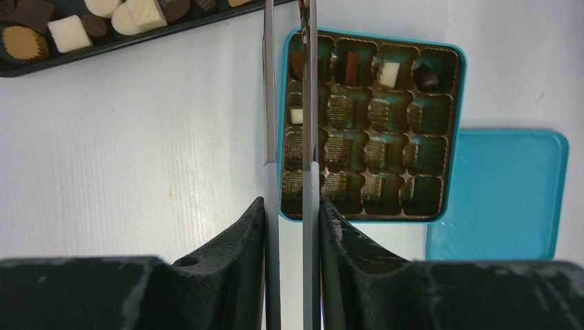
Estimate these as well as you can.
the black tray @ 15,69/the teal square lid @ 497,223 farther from lens: the teal square lid
d(the black tray @ 15,69, the chocolate @ 426,82): 0.39 metres
